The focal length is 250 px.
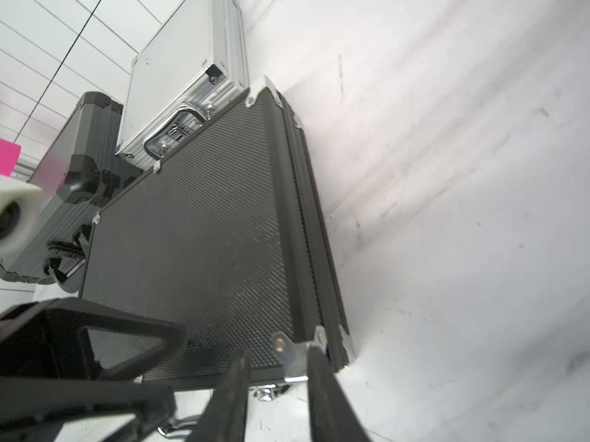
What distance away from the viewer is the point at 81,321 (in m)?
0.135

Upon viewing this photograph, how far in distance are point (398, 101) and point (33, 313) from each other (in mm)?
277

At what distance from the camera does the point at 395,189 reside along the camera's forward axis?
0.186 meters

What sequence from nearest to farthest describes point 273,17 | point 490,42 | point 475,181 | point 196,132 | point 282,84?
point 475,181, point 490,42, point 196,132, point 282,84, point 273,17

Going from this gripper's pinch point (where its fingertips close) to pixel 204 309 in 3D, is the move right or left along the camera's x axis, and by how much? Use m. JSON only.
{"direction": "left", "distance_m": 0.059}

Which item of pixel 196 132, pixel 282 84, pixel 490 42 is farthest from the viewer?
pixel 282 84

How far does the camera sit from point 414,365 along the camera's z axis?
0.150 metres

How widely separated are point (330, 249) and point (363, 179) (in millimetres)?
58

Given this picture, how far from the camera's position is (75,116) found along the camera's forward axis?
401 millimetres

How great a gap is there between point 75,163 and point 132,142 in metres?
0.087

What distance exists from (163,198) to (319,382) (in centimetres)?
21.8

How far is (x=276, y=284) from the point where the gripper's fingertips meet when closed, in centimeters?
5.5

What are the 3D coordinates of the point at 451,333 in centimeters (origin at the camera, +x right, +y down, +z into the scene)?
(8.8, 6.0, 14.6)

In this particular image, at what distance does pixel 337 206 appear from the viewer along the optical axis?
20.6 centimetres

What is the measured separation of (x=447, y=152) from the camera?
176 millimetres

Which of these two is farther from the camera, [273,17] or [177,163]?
[273,17]

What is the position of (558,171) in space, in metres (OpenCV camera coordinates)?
(0.143, -0.025, 0.144)

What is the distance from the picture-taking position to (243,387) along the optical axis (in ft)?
0.234

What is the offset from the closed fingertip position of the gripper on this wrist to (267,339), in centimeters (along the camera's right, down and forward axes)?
(-1.0, 1.2, 4.4)

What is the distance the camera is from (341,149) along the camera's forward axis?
222 millimetres

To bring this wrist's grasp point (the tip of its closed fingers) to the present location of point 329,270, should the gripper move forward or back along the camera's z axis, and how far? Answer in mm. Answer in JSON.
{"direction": "forward", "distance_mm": 74}

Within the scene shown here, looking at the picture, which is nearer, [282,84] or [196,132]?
[196,132]

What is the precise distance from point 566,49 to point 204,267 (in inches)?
10.44

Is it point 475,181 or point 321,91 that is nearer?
point 475,181

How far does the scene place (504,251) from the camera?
145mm

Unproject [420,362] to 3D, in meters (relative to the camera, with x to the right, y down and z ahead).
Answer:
(0.072, 0.077, 0.149)

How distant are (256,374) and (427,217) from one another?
0.460 ft
